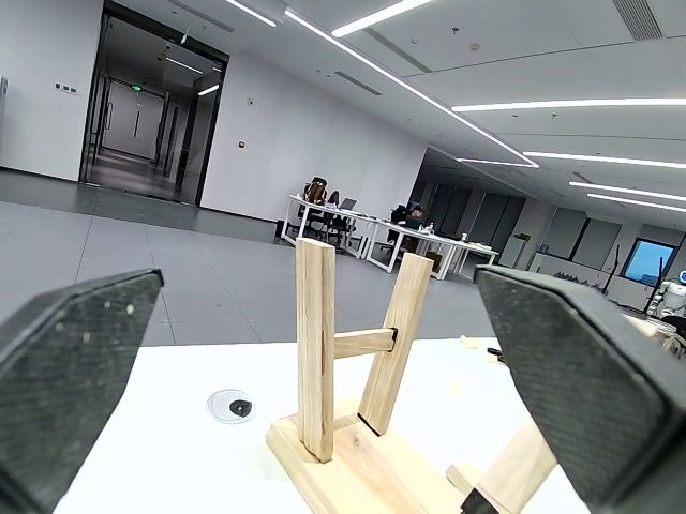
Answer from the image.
Question: Is the spot at pixel 83,389 or is the spot at pixel 338,496 the farther one from the camera?
Answer: spot at pixel 338,496

Question: Compare the depth of the spot at pixel 169,472 and the spot at pixel 632,326; which is closer to the camera?
Answer: spot at pixel 632,326

Question: For this image, determine the depth of the spot at pixel 351,420. In cm, please. Leave out the unit.
Answer: 40.6

Question: How far does the camera sit from the spot at pixel 189,451? In cm, please. Leave out the unit.
Answer: 32.3

Question: what is distance of the spot at pixel 208,439 to the camera
In cm, please. Leave out the unit.
Answer: 34.4

Question: Calculate the distance from the spot at pixel 338,496 to the spot at pixel 169,472. In cm, please. Leave out the unit.
Answer: 15.5

